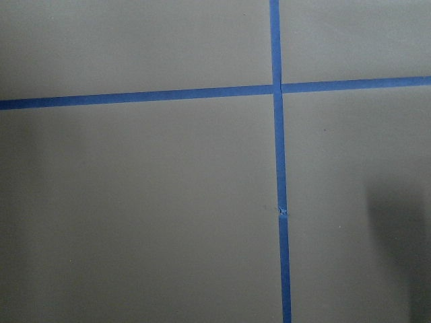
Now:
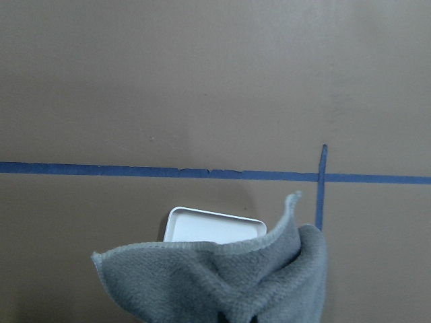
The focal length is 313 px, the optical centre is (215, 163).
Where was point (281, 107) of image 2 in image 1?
out of view
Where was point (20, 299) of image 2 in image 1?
[367, 194]
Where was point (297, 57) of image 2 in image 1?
out of view
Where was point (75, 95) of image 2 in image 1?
[402, 16]
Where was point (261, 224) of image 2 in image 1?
out of view
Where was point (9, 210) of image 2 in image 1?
[356, 120]
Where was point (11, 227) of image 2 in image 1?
[358, 135]
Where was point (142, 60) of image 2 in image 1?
out of view
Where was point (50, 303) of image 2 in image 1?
[390, 198]
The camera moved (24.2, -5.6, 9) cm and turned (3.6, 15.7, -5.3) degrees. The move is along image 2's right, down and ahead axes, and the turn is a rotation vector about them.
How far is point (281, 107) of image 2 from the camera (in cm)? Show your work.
Match in image 1: out of view, so can't triangulate
Depth by eye ≈ 34.6 cm
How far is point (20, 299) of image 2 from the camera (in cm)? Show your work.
Match in image 1: (367, 194)
Lens distortion: small
Without the rotation = (367, 194) rotated by (-3.6, -15.7, 5.3) degrees = (268, 220)
Parallax in x = 268 − 20 = 248 px
Pixels from centre = 268 − 215 = 53 px
Depth = (focal length × move right − pixels from centre × move ahead) / parallax = (313 × 24.2 − 53 × 9) / 248 = (7574.6 − 477) / 248 = 7097.6 / 248 = 28.6 cm
